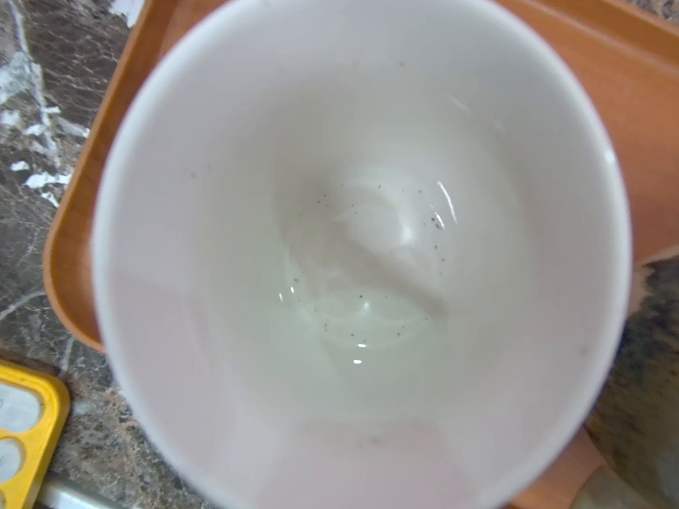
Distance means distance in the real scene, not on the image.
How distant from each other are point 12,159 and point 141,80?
0.073 meters

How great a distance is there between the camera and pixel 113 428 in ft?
0.531

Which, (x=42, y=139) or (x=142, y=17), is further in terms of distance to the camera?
(x=42, y=139)

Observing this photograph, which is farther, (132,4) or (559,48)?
(132,4)

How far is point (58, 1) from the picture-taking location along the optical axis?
16.3 centimetres

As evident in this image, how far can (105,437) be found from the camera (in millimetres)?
162

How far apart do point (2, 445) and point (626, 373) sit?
24.4 centimetres

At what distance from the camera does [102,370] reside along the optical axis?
162mm

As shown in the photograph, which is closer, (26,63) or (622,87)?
(622,87)

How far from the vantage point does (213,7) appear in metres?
0.153

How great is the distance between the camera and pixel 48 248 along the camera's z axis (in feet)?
0.484

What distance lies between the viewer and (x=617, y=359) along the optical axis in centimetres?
9.1

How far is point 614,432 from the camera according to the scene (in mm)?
92

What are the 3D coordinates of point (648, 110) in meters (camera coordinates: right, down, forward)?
(0.147, -0.064, 0.135)

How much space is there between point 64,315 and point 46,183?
0.062 metres

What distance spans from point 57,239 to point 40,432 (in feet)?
0.264

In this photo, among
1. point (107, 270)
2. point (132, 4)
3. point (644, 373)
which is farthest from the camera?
point (132, 4)

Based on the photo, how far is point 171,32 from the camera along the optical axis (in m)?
0.153

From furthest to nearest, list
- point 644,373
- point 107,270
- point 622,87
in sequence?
point 622,87
point 644,373
point 107,270

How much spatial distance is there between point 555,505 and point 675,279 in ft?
0.374

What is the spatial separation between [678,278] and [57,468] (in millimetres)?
262

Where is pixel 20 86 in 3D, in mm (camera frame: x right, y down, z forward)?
(-149, -75, 165)

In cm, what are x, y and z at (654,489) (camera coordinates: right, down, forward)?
(9.0, 6.3, 8.2)
